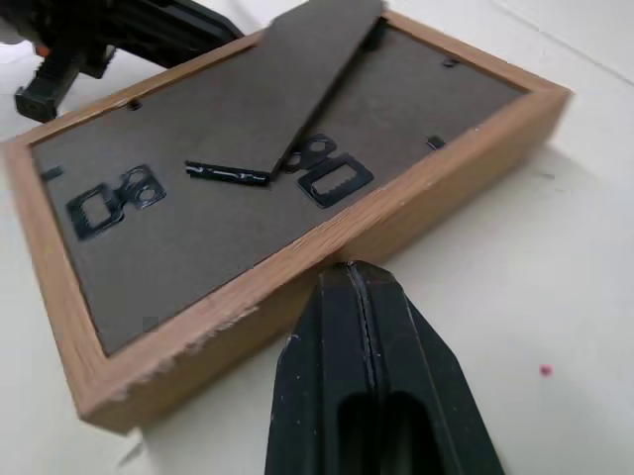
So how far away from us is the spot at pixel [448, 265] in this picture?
Approx. 12.1 cm.
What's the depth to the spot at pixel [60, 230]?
Approx. 11.2 cm.
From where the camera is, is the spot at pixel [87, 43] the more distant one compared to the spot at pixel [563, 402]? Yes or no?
Yes.
